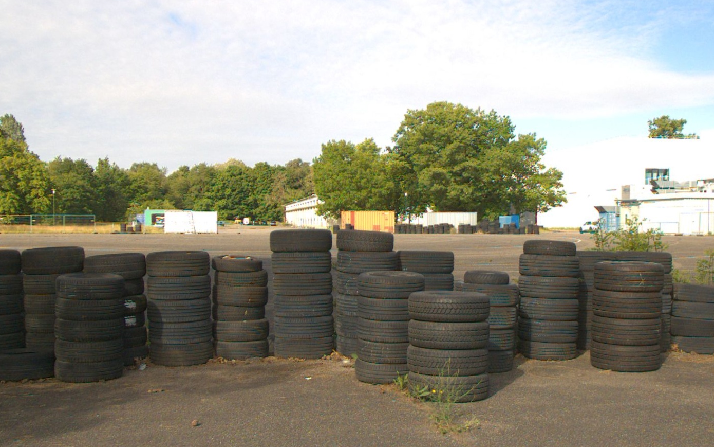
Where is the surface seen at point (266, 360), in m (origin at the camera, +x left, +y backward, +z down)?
(0.95, -8.70, 1.37)

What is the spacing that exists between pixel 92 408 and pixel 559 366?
447cm

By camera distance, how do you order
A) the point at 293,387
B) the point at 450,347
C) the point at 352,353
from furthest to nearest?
1. the point at 352,353
2. the point at 293,387
3. the point at 450,347

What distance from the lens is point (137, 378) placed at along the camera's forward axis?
791cm

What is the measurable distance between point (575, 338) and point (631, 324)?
77 cm

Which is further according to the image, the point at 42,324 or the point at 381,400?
the point at 42,324

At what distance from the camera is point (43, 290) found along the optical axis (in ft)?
27.2

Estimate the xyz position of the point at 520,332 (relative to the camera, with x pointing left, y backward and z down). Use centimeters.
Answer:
(-173, -877, 110)

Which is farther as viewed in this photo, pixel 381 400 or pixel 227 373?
pixel 227 373

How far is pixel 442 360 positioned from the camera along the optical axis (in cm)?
657

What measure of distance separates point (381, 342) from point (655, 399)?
2.33m

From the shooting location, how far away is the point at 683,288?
9720mm

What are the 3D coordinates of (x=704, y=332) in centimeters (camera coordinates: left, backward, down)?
(-398, -948, 119)

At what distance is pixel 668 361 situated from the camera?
28.7 feet

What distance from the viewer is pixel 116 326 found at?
7748mm

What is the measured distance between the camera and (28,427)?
19.9 feet

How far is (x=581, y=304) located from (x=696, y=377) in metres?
1.38

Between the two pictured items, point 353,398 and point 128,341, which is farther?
point 128,341

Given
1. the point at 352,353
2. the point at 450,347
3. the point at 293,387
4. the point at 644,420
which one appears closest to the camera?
the point at 644,420

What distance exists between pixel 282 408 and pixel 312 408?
241 mm

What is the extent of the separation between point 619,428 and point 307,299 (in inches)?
150

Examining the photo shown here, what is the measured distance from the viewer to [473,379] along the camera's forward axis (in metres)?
6.59

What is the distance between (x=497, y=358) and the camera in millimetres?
7972
